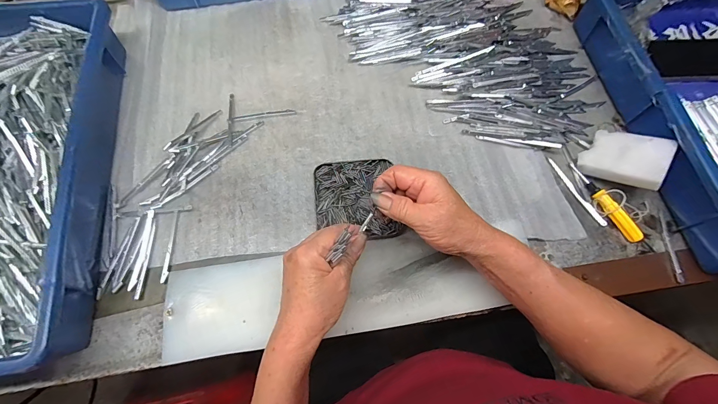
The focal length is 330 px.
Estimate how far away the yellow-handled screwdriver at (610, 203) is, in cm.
41.3
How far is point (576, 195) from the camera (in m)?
0.423
